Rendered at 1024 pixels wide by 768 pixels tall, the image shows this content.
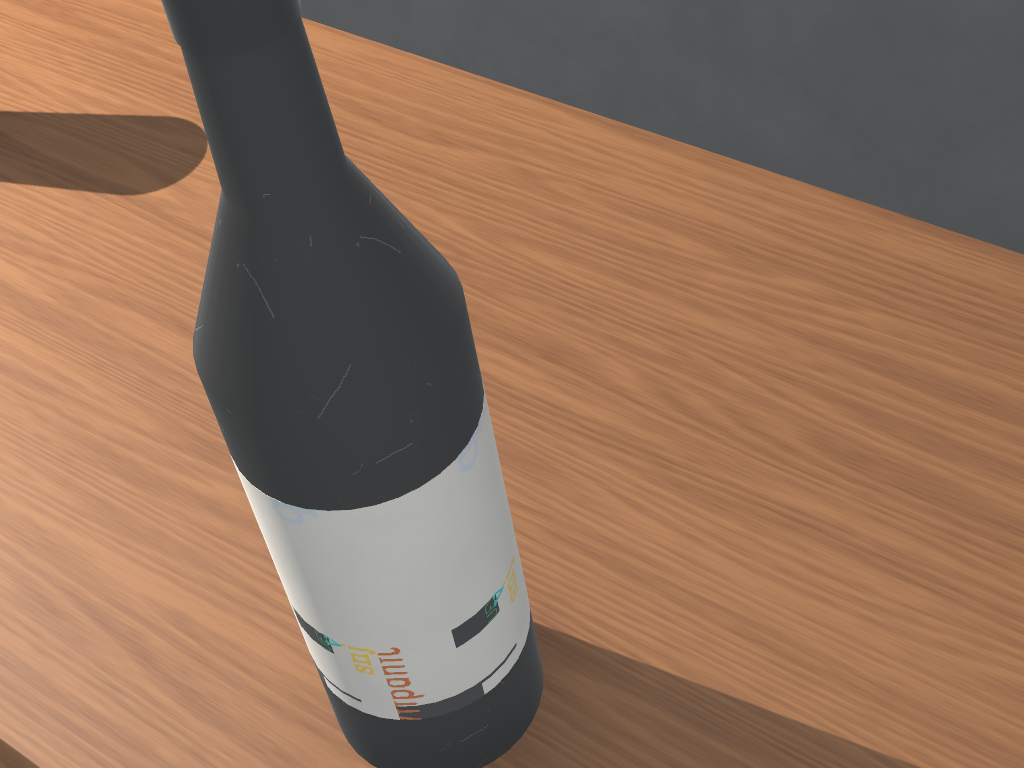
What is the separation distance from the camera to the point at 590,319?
68.1cm

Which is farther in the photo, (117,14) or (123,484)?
(117,14)

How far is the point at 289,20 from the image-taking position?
0.351 m

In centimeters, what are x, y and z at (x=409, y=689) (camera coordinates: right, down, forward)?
(-3.2, 9.7, 49.5)

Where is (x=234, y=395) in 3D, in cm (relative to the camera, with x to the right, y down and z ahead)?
(-7.3, 0.3, 40.8)

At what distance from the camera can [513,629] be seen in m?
0.509

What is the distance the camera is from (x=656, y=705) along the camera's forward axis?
54.6 cm

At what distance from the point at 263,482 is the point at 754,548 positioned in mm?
225

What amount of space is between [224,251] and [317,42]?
487 millimetres

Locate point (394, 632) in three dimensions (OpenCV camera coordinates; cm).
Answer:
(-3.6, 7.5, 47.2)

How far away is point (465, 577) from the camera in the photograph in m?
0.468

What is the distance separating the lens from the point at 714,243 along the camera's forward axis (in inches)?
27.70

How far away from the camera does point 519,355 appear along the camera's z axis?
672mm

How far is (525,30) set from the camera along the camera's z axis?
44.46 inches

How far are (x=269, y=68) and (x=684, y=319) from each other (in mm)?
348

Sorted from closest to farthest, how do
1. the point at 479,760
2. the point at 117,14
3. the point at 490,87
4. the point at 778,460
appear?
the point at 479,760
the point at 778,460
the point at 490,87
the point at 117,14

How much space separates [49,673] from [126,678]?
0.031 meters

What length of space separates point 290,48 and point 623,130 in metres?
0.428

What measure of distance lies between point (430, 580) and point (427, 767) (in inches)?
4.03

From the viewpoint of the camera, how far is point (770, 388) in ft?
2.100

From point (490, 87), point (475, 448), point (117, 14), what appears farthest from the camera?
point (117, 14)

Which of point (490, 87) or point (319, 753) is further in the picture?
point (490, 87)
